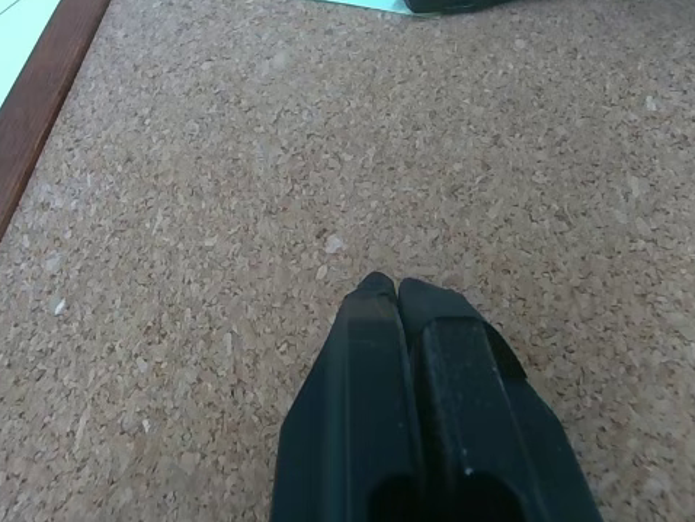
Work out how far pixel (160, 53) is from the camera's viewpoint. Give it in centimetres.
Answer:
16.5
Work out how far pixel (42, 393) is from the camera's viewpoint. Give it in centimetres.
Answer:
10.7
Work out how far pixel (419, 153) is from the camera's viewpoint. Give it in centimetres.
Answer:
12.6
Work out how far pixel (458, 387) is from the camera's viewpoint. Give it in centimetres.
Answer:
6.6
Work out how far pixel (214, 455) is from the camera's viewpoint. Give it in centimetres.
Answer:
9.5
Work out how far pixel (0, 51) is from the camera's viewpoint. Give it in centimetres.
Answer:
19.8
